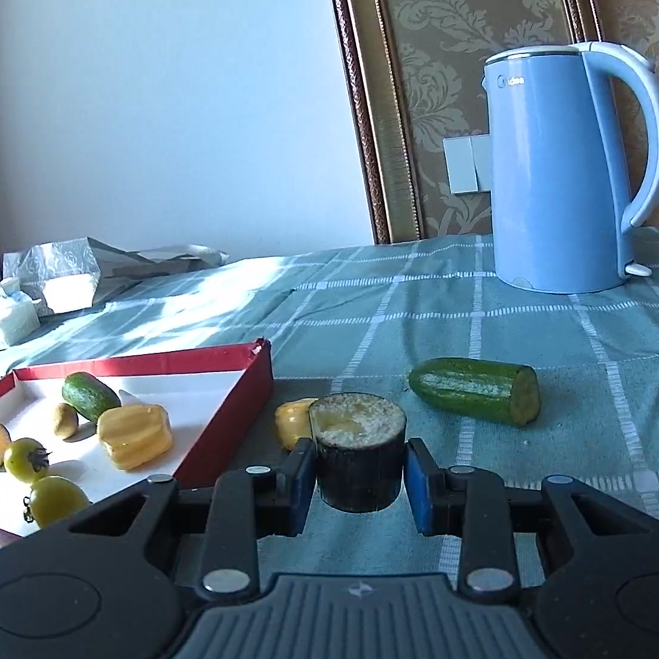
Would recording the width of the cut cucumber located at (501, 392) in place of the width of the blue kettle underestimate or overestimate the true width of the blue kettle?
[A] underestimate
[B] overestimate
=> A
Which of the yellow chunk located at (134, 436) or the blue kettle would leave less free room in a box after being packed?
[A] the blue kettle
[B] the yellow chunk
=> A
In the camera's view, which way would the blue kettle need to slide to line up with the yellow chunk: left or right?
[A] right
[B] left
=> B
Measuring sideways from the cut cucumber, which edge of the frame, left or right, could a ruler reach in the shortest distance?
[A] right
[B] left
=> A
If the cut cucumber tows the yellow chunk behind it, which way is the pair heading in the image, left or right?
[A] right
[B] left
=> A
Suppose the photo is turned upside down. Does the blue kettle end up nearer the top than the cut cucumber?
[A] yes
[B] no
=> B
